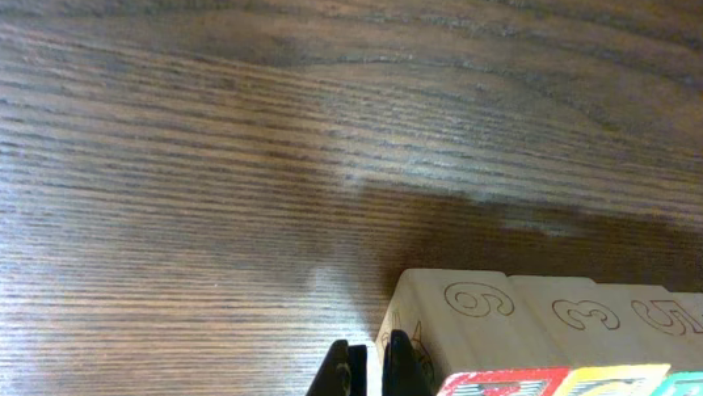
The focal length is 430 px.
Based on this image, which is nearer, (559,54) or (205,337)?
(559,54)

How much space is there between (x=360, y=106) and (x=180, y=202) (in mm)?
39

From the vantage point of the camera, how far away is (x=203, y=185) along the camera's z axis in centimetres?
8.2

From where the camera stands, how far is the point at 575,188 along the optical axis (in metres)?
0.101

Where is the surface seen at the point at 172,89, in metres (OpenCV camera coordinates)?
(-0.030, -0.018, 0.071)

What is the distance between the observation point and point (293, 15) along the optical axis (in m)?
0.069

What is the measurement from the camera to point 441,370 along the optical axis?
3.29 inches

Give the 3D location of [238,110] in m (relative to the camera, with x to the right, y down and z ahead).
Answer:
(-0.020, -0.015, 0.075)

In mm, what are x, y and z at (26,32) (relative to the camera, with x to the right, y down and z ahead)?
(-47, -24, 63)

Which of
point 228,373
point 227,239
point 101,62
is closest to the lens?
point 101,62

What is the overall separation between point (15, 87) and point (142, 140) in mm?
19

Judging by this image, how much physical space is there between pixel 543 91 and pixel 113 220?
0.088 meters

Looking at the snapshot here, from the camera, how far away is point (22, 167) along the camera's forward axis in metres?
0.073

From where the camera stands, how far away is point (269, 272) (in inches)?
3.80

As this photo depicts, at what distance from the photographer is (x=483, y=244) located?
10.5 cm

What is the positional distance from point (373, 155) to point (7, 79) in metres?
0.061

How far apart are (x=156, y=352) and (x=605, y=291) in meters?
0.120

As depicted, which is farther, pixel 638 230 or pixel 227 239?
pixel 638 230

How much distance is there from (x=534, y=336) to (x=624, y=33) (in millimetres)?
65

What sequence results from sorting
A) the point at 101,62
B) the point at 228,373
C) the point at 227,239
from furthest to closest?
the point at 228,373 > the point at 227,239 > the point at 101,62

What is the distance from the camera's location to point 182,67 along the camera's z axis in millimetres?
70

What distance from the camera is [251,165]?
3.21 inches

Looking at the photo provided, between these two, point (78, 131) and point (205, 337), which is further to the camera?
point (205, 337)
